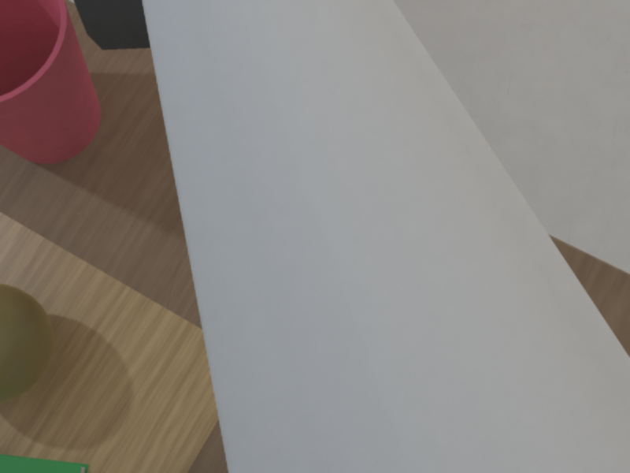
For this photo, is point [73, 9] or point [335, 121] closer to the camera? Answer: point [335, 121]
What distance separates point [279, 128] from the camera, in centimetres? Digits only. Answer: 16.4
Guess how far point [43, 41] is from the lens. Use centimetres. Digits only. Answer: 47.1
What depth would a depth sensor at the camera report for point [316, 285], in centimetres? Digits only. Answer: 13.5
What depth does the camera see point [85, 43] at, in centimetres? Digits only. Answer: 51.4
